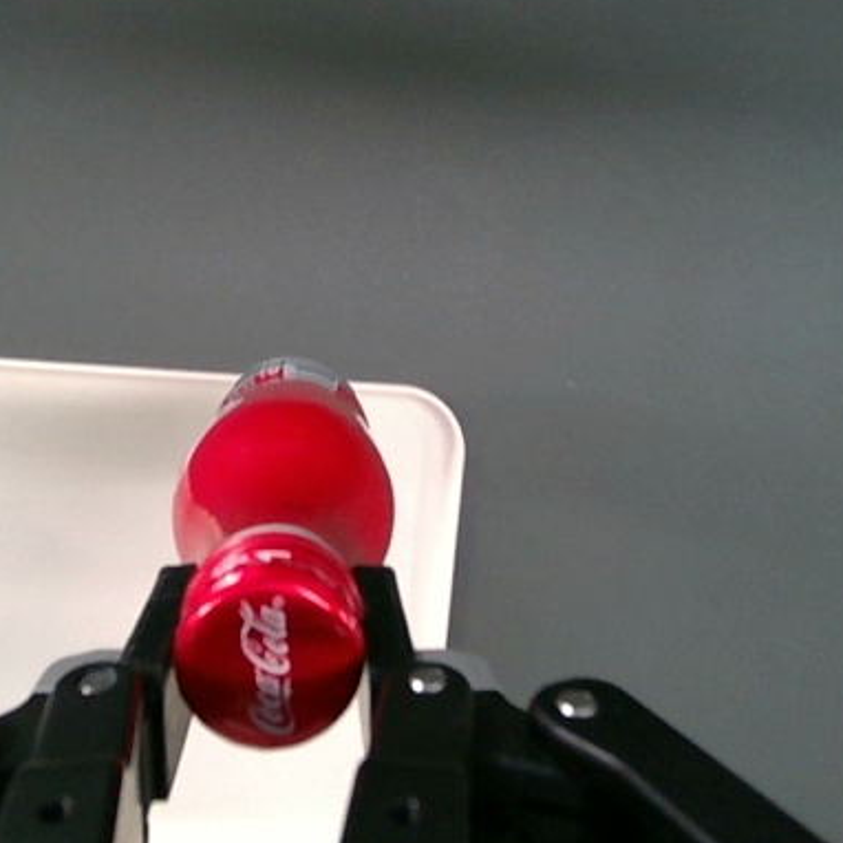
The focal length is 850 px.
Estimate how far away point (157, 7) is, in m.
0.419
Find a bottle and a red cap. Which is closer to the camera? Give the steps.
Bottle: at (283, 475), depth ≈ 16.0 cm
Red cap: at (270, 641), depth ≈ 11.4 cm
Depths: 11.4 < 16.0
Answer: red cap
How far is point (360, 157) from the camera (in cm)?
43.4
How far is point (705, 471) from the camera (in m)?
0.466
